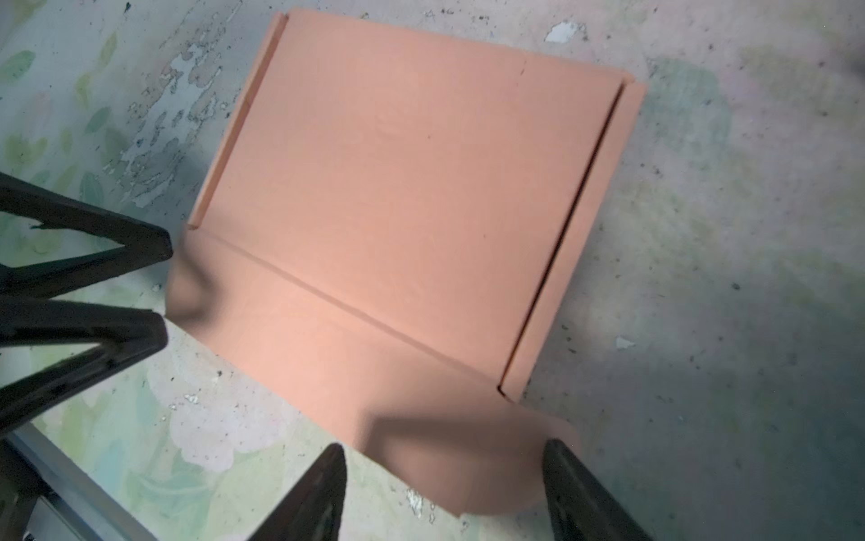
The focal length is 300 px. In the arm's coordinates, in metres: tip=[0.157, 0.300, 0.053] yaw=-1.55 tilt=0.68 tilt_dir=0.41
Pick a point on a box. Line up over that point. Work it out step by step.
Box: at (412, 167)
Spot straight below the gripper: (437, 456)
Offset right in the picture ≈ -0.007 m
Offset up in the picture ≈ 0.090 m
Picture right, in the arm's axes = (cos(yaw), sin(yaw)) = (cos(-1.55), sin(-1.55)) = (0.021, -1.000)
Picture up, in the arm's axes = (-sin(yaw), cos(yaw)) = (1.000, 0.021)
Move = offset right × picture right + offset up × picture up = -0.007 × (0.021, -1.000) + 0.090 × (1.000, 0.021) = (0.090, 0.009) m
Target = tip + move = (0.157, 0.300) + (0.090, 0.009) = (0.247, 0.309) m
Length of the move = √(0.090² + 0.009²) = 0.090 m
Lined up to begin with (within 0.02 m)? 0.090 ≥ 0.02, so no
